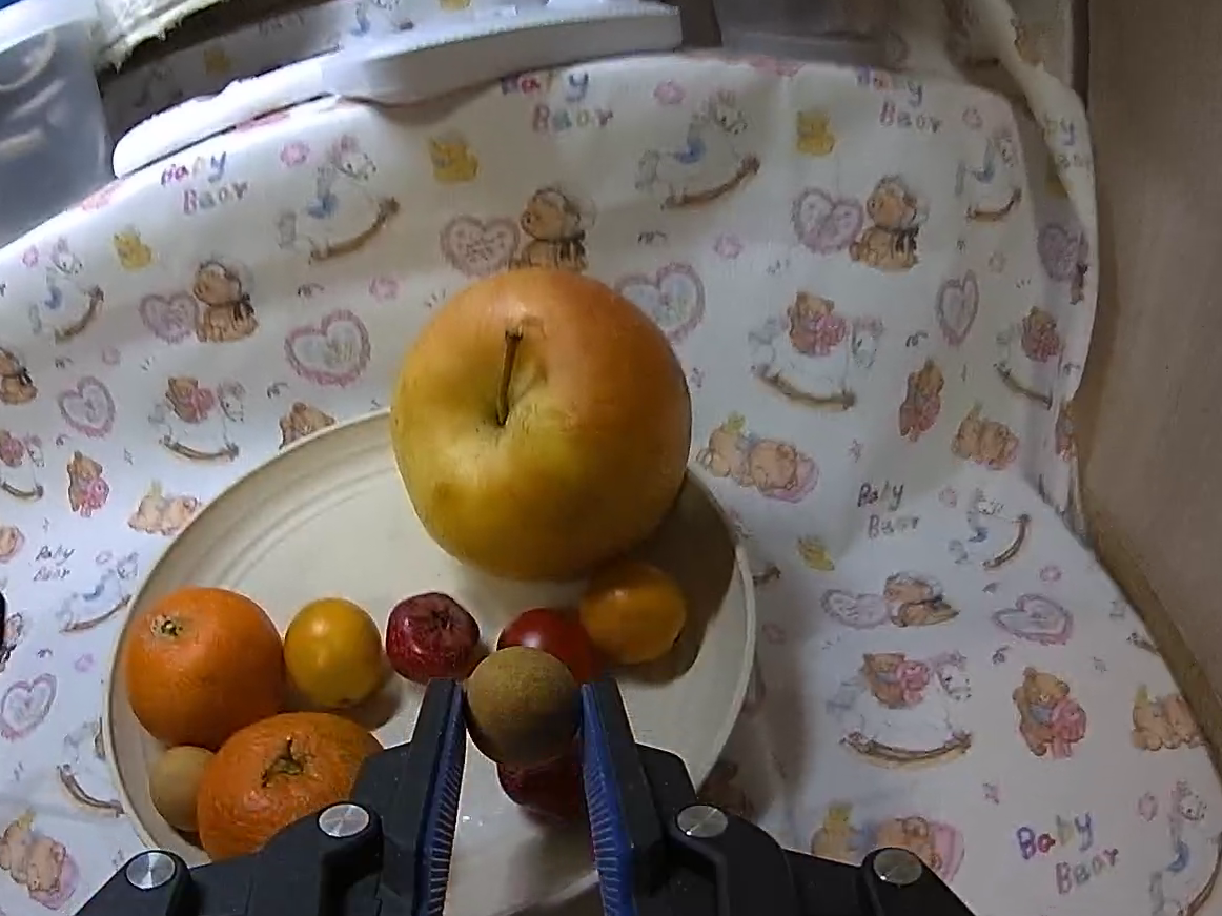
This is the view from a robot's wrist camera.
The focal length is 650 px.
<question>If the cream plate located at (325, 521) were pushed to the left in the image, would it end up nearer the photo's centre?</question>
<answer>no</answer>
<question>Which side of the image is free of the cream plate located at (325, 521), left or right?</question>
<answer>right</answer>
